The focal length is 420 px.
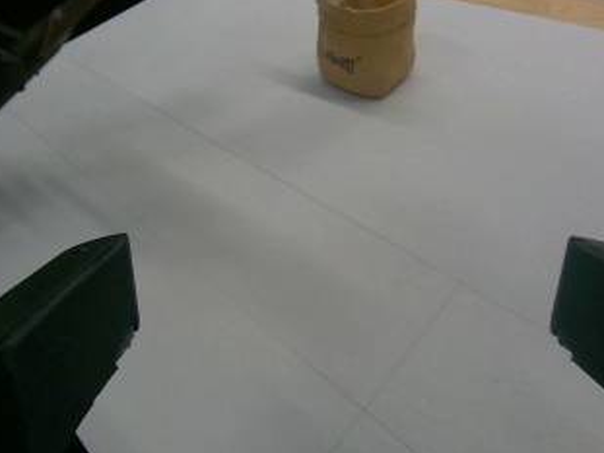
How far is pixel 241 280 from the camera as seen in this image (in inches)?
10.68

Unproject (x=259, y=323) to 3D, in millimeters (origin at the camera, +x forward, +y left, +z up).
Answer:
(251, 25, -58)

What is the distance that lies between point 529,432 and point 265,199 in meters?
0.212

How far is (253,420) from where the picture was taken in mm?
217

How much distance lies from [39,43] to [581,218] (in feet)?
1.121

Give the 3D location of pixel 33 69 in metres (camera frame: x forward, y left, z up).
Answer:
(0.255, 0.163, 0.096)

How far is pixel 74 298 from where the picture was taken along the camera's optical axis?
68 millimetres

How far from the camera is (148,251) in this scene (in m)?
0.299

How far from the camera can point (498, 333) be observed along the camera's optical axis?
0.225m

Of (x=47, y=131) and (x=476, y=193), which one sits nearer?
(x=476, y=193)

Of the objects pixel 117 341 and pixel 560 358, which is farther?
pixel 560 358

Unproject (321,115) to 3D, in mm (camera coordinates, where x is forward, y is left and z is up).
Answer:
(363, -17, 95)

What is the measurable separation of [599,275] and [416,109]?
0.291m

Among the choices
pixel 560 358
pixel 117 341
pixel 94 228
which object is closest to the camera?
pixel 117 341

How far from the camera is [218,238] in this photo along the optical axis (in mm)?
296

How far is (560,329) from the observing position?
9.0 cm

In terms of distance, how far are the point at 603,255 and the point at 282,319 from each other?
0.626 ft

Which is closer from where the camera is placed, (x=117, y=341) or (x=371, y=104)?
(x=117, y=341)

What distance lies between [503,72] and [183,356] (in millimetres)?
338

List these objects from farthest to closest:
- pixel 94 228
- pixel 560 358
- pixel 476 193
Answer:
pixel 94 228 → pixel 476 193 → pixel 560 358

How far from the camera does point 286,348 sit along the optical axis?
23.8cm

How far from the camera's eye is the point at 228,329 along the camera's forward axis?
0.251 meters

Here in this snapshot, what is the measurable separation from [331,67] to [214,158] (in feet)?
0.414
